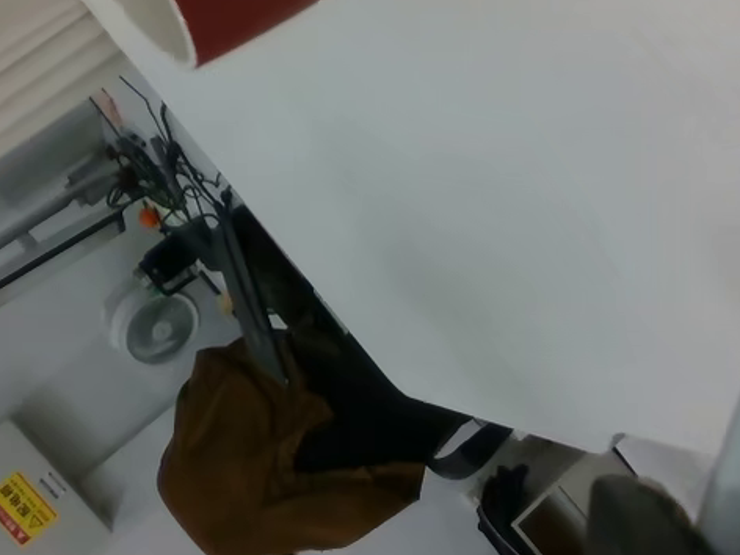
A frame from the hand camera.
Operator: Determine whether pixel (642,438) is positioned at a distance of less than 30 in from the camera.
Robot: yes
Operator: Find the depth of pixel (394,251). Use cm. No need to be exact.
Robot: 57 cm
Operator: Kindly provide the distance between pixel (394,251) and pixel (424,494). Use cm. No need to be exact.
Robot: 256 cm
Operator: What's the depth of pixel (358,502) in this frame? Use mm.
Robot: 2228 mm
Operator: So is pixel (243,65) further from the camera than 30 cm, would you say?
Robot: yes
